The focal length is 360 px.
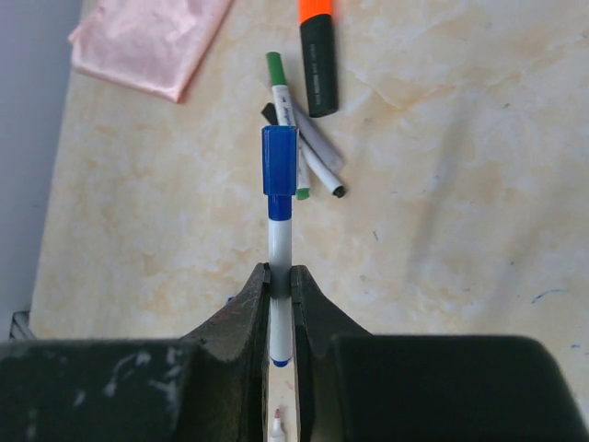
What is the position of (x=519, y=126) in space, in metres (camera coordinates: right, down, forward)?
(0.127, -0.055, 0.202)

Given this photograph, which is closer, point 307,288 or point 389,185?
point 307,288

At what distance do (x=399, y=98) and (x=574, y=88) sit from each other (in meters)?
0.096

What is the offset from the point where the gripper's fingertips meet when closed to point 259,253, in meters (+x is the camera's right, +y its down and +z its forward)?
(-0.027, 0.006, 0.166)

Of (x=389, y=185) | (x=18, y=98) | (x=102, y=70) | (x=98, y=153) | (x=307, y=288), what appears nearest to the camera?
(x=307, y=288)

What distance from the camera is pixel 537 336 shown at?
0.632ft

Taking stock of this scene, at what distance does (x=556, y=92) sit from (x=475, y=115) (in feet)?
0.132

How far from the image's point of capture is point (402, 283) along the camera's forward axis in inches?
9.38

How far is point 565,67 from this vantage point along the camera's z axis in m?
0.191

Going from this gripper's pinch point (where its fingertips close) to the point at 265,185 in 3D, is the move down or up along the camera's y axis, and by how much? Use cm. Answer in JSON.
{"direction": "up", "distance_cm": 3.4}

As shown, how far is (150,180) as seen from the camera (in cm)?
42.2

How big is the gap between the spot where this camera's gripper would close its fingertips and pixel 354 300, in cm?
12.4

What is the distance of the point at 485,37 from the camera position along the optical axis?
0.704ft

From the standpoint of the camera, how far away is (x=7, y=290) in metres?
0.656

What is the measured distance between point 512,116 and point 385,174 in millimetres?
81

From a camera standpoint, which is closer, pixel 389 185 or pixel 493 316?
pixel 493 316

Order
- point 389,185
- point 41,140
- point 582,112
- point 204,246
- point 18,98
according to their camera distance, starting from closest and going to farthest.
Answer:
point 582,112 → point 389,185 → point 204,246 → point 18,98 → point 41,140

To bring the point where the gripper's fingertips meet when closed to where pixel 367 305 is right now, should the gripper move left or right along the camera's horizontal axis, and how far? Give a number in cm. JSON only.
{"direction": "right", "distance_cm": 5.5}

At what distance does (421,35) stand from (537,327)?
0.193 metres

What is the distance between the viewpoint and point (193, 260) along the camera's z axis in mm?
368

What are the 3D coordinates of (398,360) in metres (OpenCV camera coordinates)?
(0.010, 0.013, 0.033)

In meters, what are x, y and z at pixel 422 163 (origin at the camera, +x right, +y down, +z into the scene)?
(0.083, -0.039, 0.234)

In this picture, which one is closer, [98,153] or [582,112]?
[582,112]

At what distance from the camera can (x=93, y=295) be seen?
1.623 ft

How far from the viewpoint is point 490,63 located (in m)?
0.212

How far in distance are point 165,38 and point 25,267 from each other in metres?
0.527

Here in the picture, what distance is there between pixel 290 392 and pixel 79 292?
388 mm
